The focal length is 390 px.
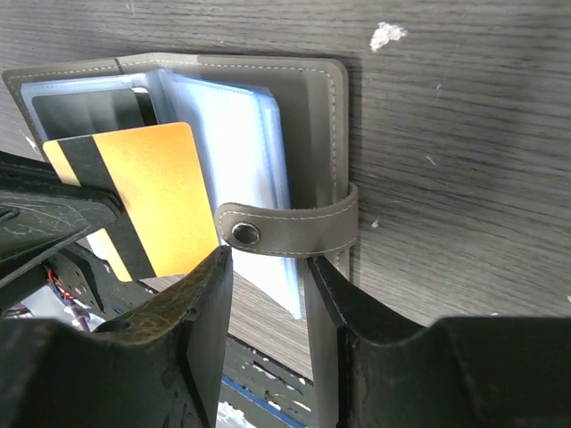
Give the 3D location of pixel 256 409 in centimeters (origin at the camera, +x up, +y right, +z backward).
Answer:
(-15.1, -2.3, -29.6)

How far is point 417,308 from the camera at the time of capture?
15.1cm

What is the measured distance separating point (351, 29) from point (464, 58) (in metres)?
0.031

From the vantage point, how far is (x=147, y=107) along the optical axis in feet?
0.511

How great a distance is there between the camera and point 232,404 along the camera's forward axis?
31.9 centimetres

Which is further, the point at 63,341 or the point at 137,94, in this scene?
the point at 137,94

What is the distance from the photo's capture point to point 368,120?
0.396 ft

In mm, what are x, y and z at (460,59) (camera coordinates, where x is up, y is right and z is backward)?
(39, 44, -98)

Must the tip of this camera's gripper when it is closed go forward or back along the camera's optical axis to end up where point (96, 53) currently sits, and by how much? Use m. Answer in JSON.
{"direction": "forward", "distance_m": 0.031}

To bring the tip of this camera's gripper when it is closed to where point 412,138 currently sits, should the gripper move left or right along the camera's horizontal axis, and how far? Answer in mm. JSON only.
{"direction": "right", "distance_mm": 45}

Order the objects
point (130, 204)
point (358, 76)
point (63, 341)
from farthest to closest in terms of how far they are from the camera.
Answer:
point (130, 204)
point (358, 76)
point (63, 341)

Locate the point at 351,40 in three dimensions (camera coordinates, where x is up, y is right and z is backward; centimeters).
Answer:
(5.0, 1.9, -11.1)

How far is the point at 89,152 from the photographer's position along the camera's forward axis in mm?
147

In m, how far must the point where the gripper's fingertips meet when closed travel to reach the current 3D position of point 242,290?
0.078

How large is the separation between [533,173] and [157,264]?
0.515 feet

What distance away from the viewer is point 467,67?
3.86 inches

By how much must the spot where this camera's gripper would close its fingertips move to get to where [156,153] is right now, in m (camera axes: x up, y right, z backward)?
(0.041, -0.044, -0.002)

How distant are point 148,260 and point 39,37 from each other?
0.134 meters

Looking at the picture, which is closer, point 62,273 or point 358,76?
point 358,76

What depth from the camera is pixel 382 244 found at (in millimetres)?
144

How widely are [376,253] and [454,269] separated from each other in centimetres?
2.8

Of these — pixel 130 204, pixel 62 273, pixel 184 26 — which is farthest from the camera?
pixel 62 273

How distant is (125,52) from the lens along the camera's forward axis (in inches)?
6.61

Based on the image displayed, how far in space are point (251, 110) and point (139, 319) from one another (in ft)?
0.237

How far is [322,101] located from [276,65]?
0.019 m

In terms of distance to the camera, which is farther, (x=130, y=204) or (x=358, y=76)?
(x=130, y=204)

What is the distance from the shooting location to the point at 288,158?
13.8 cm
